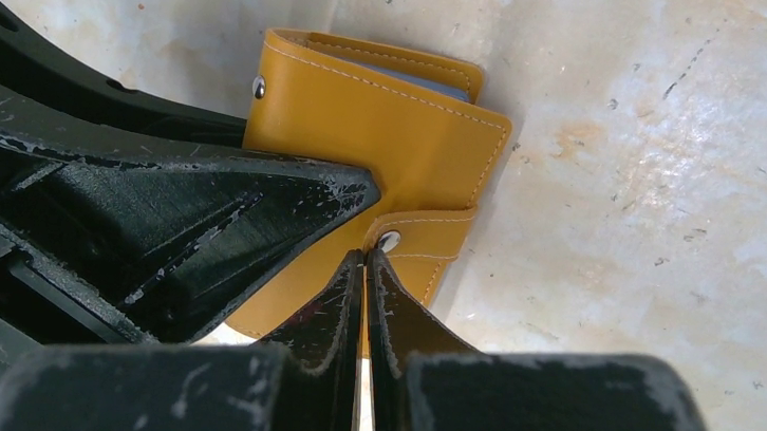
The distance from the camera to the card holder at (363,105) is 13.4 cm.
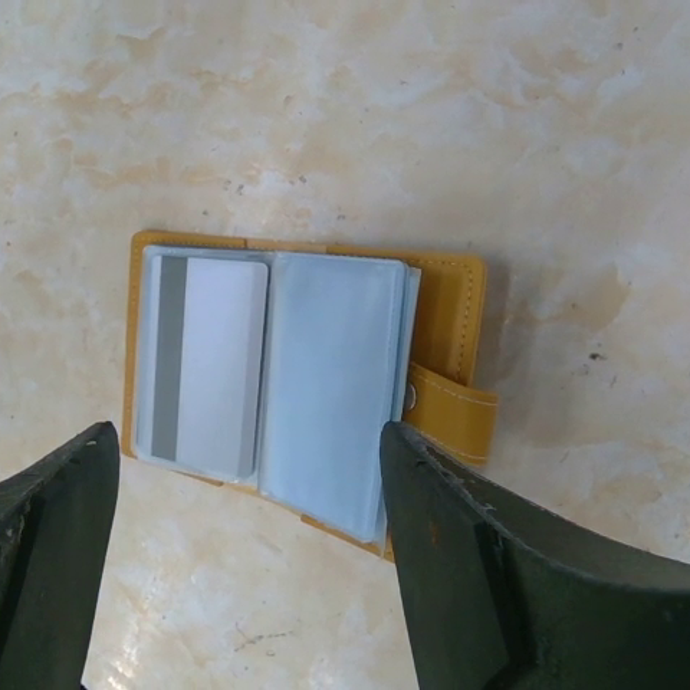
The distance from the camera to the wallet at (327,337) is 21.4 cm.
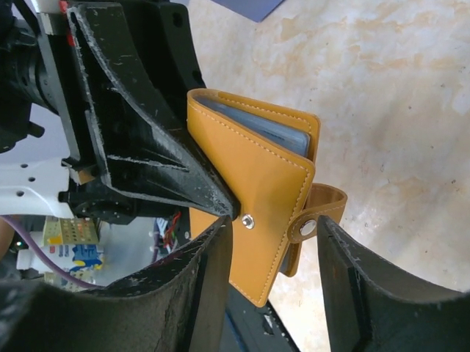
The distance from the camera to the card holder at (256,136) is 14.4 cm.
